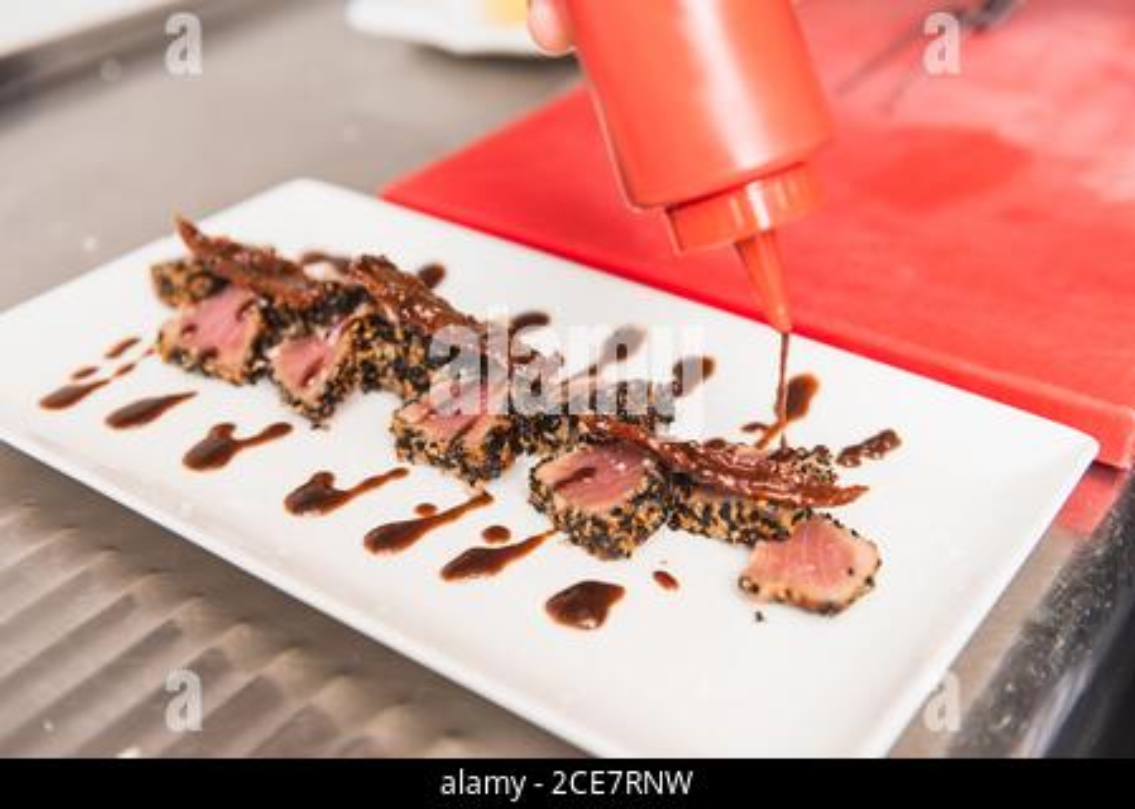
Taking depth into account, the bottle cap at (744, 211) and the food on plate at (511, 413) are 4.2in apart.
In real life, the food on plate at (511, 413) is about 9.3in long.
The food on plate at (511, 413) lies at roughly 22.7in from the camera.
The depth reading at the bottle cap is 20.0in.
